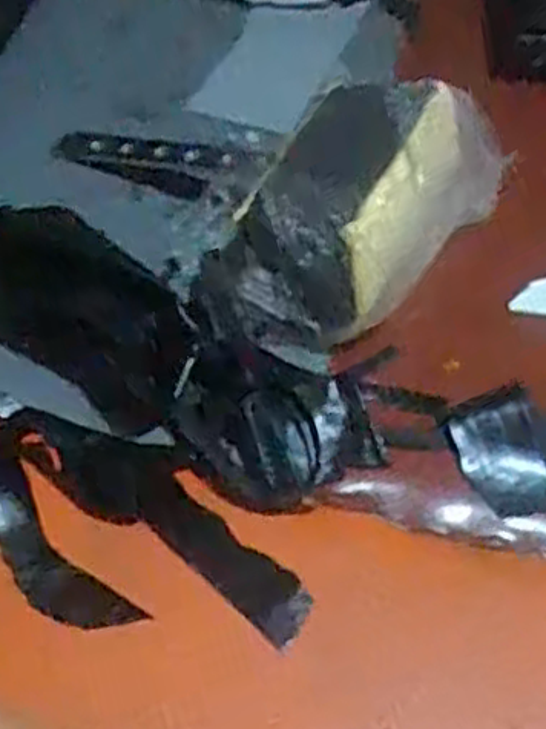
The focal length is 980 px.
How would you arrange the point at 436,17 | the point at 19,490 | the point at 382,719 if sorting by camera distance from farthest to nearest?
the point at 436,17 > the point at 19,490 > the point at 382,719

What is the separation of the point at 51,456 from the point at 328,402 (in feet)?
0.62

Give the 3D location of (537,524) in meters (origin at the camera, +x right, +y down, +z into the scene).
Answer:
(0.167, 0.101, 0.630)

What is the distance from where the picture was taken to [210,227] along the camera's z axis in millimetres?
757

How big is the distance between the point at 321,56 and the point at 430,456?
57.6 centimetres

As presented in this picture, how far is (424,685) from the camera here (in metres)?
0.55

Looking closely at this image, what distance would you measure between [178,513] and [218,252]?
0.22m

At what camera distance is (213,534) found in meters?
0.61

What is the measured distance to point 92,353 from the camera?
66.4 centimetres

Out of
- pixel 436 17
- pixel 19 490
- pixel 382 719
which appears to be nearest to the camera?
pixel 382 719

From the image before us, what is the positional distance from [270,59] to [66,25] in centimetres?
22.7

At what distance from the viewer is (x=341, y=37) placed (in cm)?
104.5

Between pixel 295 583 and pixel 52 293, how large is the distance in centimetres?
26.9

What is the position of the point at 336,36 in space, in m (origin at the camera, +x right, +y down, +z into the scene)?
(0.066, -0.346, 1.042)

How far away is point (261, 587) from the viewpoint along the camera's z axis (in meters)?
0.59

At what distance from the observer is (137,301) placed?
0.67 metres

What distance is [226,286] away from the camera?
69.6cm

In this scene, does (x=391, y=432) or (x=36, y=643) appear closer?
(x=36, y=643)

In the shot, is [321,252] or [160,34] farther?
[160,34]

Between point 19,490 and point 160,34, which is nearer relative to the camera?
point 19,490

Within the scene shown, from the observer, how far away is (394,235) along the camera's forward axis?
2.214ft

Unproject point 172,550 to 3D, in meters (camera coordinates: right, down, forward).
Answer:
(-0.062, 0.114, 0.600)

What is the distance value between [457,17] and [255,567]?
726 millimetres
